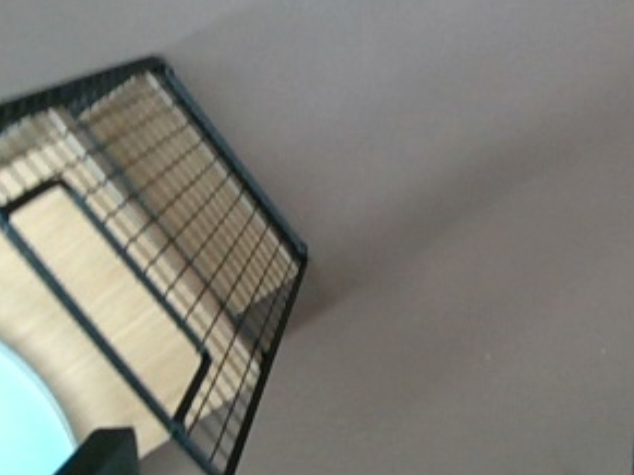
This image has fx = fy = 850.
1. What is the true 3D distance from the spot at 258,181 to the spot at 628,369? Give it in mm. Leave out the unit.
276
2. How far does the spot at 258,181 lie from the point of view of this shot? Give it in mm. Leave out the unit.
540
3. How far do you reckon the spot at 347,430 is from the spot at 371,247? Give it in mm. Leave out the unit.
131
